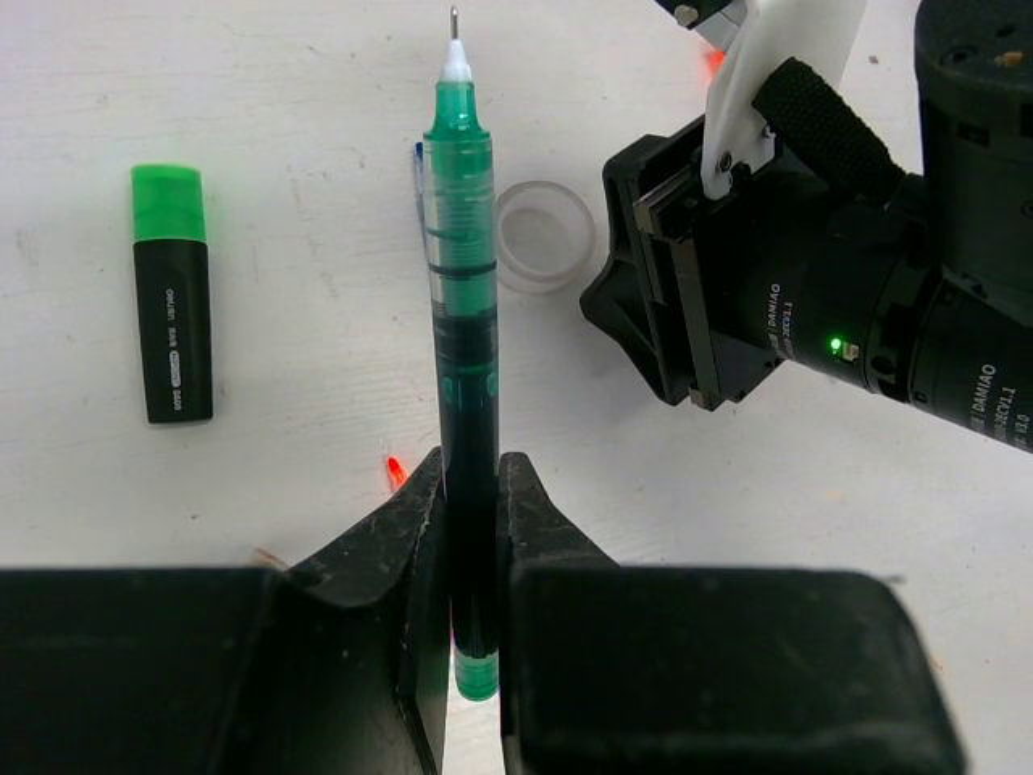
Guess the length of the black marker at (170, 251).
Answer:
Roughly 10.5 cm at its longest.
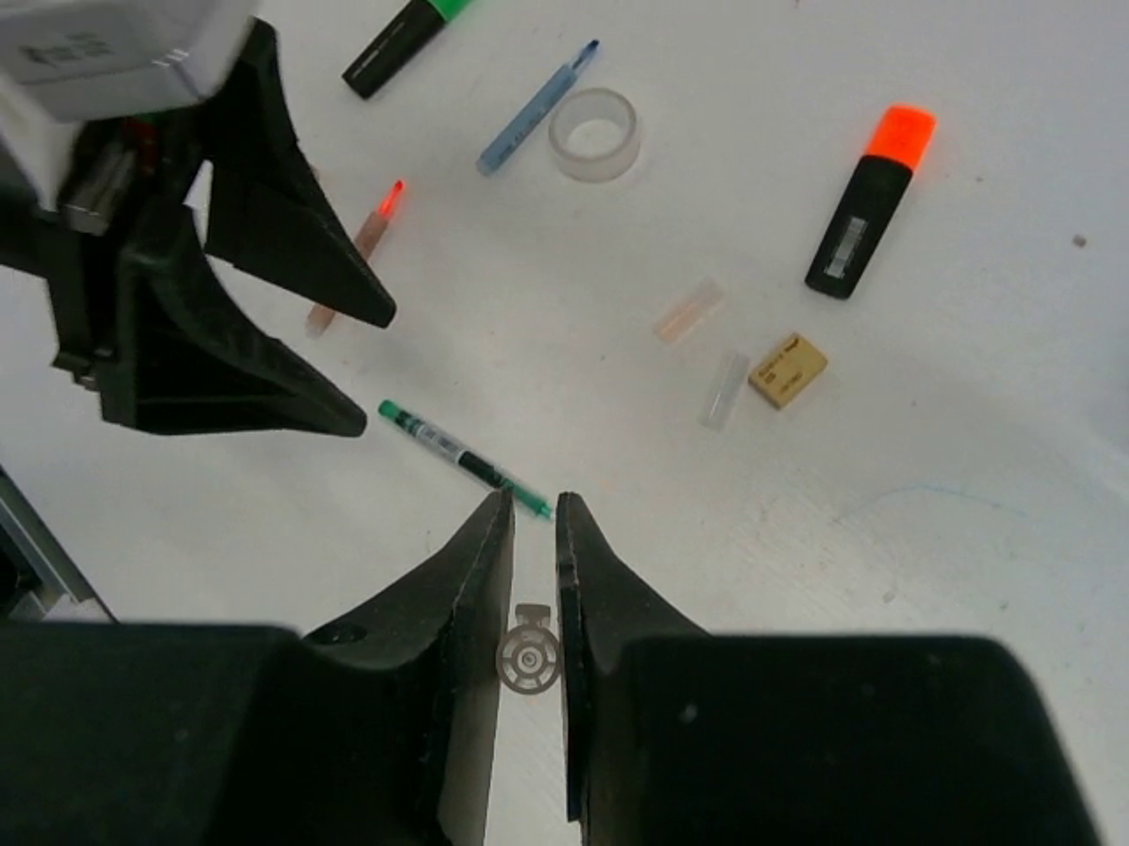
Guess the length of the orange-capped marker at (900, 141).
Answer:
Roughly 10.9 cm at its longest.
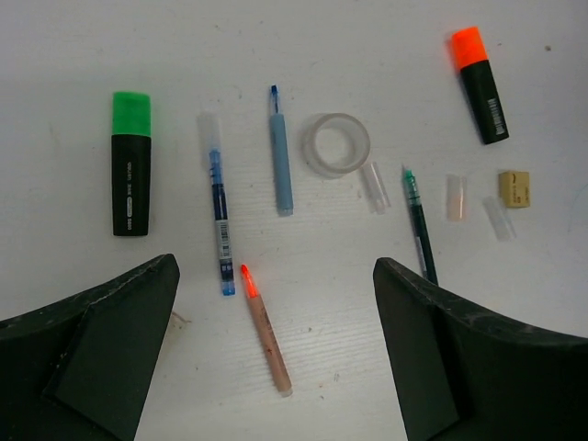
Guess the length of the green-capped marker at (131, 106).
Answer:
Roughly 10.5 cm at its longest.
